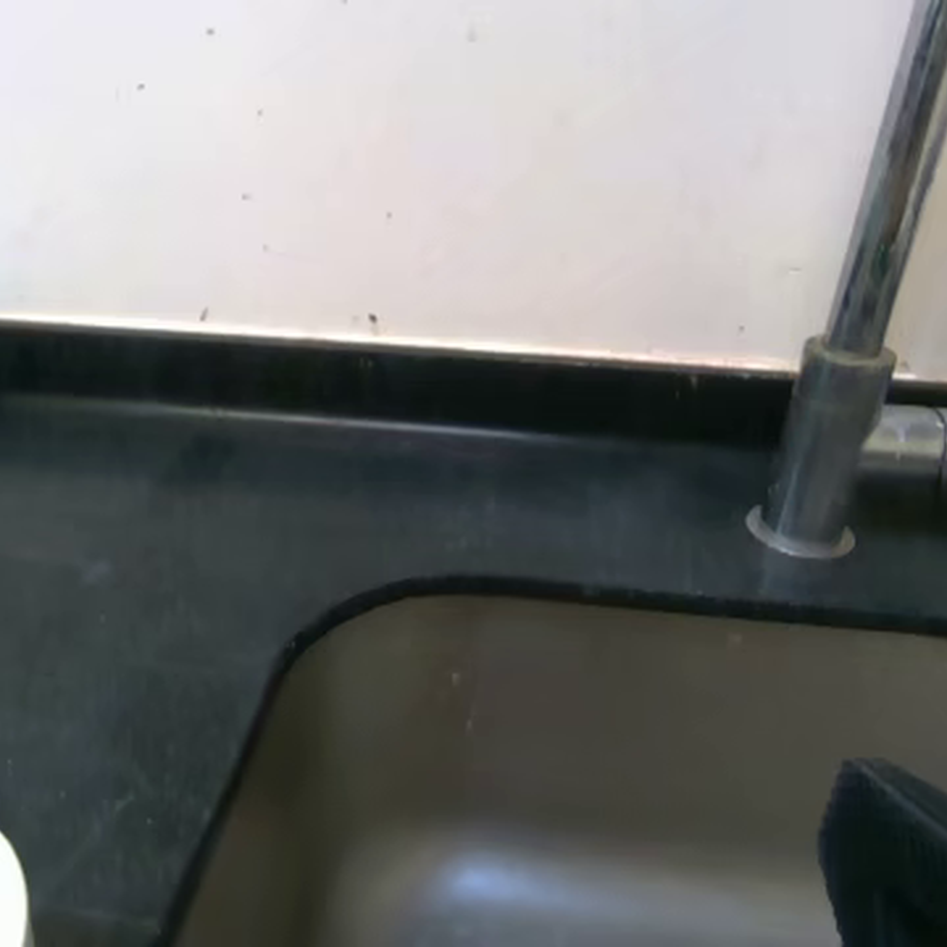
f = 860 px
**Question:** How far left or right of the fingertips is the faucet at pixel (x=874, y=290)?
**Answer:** About 0.185 meters right.

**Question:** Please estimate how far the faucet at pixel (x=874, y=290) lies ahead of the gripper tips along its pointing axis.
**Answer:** Something like 0.279 meters.

